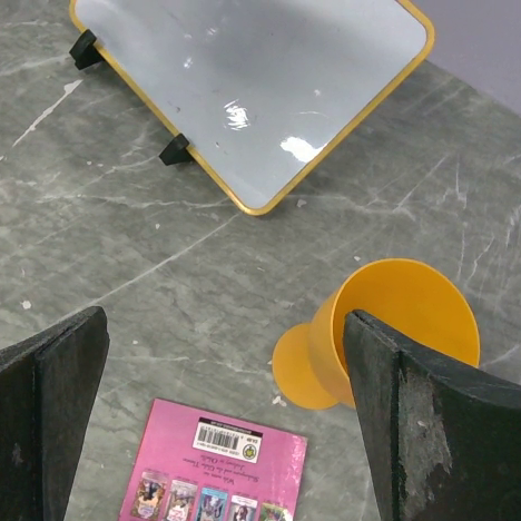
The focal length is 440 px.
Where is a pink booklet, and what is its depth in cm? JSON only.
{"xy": [213, 473], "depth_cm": 33.8}
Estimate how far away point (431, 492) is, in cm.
8.6
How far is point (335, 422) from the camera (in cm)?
36.8
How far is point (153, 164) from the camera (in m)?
0.426
